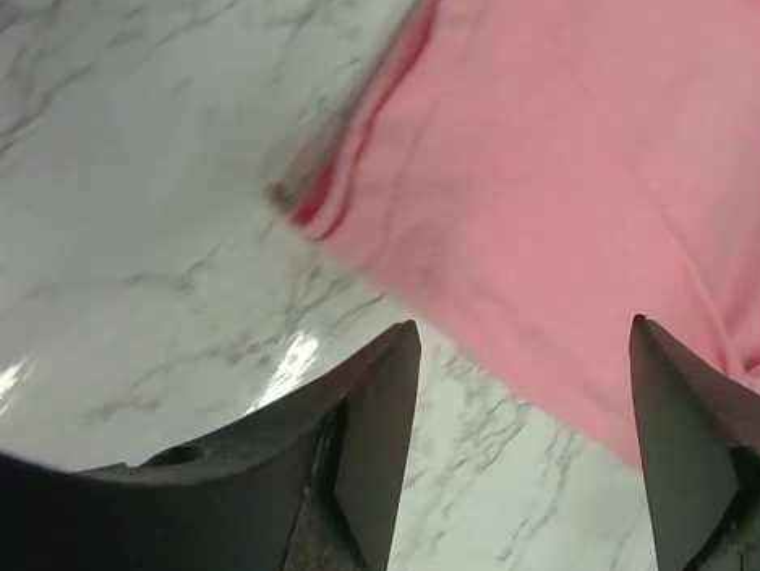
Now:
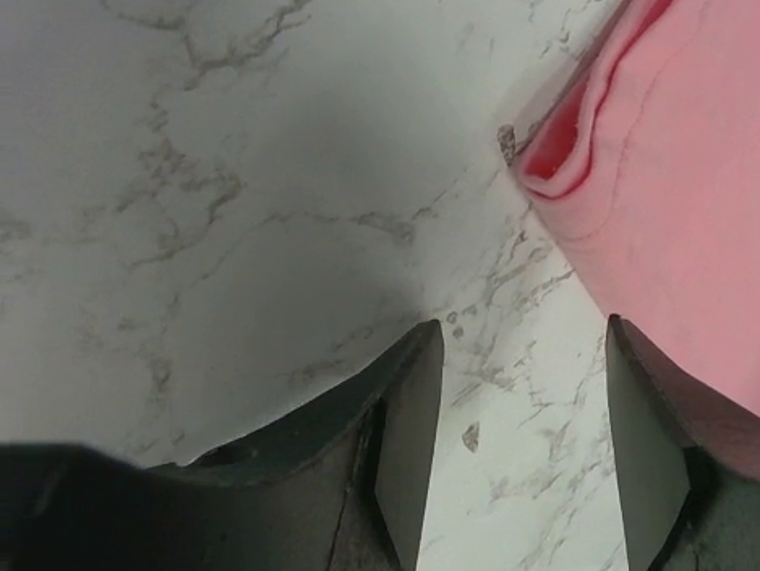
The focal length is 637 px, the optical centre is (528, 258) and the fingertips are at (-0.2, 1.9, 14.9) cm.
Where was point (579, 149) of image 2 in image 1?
[334, 195]
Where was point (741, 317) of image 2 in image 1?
[604, 311]
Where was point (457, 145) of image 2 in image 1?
[223, 207]
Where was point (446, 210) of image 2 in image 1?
[223, 261]
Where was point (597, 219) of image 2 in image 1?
[362, 253]
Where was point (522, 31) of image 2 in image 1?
[269, 105]
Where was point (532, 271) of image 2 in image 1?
[336, 300]
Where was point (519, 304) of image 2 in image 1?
[328, 329]
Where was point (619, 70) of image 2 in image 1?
[377, 121]
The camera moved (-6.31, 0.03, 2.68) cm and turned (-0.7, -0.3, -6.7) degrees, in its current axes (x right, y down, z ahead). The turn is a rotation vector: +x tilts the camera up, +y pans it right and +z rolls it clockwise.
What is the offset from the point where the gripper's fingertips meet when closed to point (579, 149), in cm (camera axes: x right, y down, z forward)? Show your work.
In image 1: (334, 195)
Lens distortion: small
Without the rotation = (334, 195) rotated by (0.7, 0.3, 6.7) degrees = (346, 165)
Disparity in x = 346 - 579 = -233 px
Pixels from centre = 346 - 528 = -182 px
Depth = (focal length * move right - pixels from centre * move ahead) / disparity = (637 * (-6.31) - (-182) * 2.68) / (-233) = (-4019.47 - (-487.76)) / (-233) = -3531.71 / (-233) = 15.2 cm
Right of the camera = (x - centre x) * depth / focal length = (579 - 528) * 15.2 / 637 = 1.2 cm
Down from the camera = (y - centre y) * depth / focal length = (149 - 258) * 15.2 / 637 = -2.6 cm
From the fingertips = (right, down, depth) - fingertips = (1.2, -2.6, 15.2) - (-0.2, 1.9, 14.9) = (1.4, -4.5, 0.3) cm
Between the fingers? no
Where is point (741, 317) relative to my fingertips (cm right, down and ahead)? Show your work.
In image 1: (604, 311)
Lens distortion: small
Without the rotation = (604, 311) rotated by (0.7, 0.3, 6.7) degrees = (601, 312)
Disparity in x = 601 - 741 = -140 px
Pixels from centre = 601 - 528 = 73 px
Depth = (focal length * move right - pixels from centre * move ahead) / disparity = (637 * (-6.31) - 73 * 2.68) / (-140) = (-4019.47 - 195.64) / (-140) = -4215.11 / (-140) = 30.1 cm
Right of the camera = (x - centre x) * depth / focal length = (741 - 528) * 30.1 / 637 = 10.1 cm
Down from the camera = (y - centre y) * depth / focal length = (317 - 258) * 30.1 / 637 = 2.8 cm
From the fingertips = (right, down, depth) - fingertips = (10.1, 2.8, 30.1) - (-0.2, 1.9, 14.9) = (10.3, 0.9, 15.2) cm
Between the fingers? no
